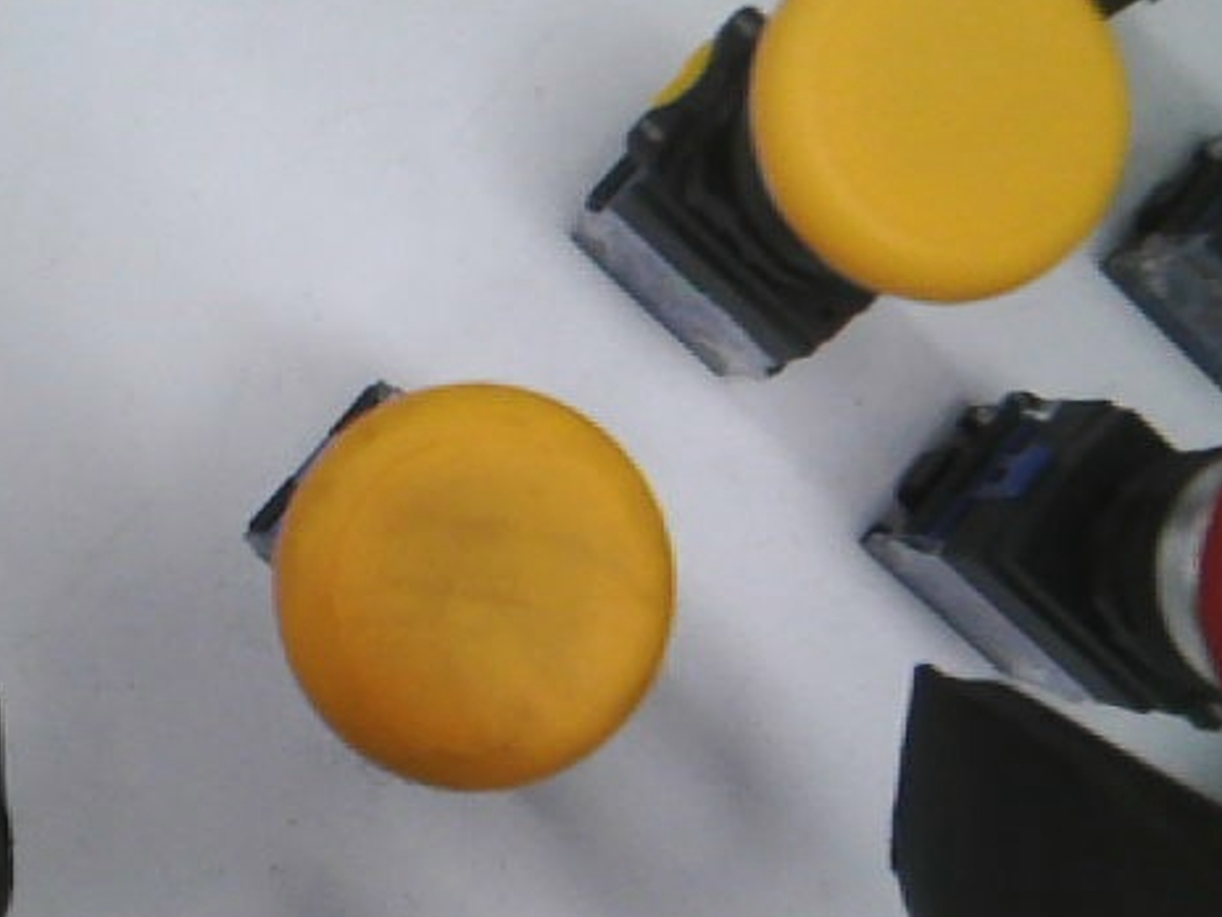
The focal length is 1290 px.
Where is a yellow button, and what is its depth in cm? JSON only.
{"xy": [470, 552], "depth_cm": 12.0}
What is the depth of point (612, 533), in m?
0.122
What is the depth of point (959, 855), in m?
0.107
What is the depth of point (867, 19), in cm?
12.6
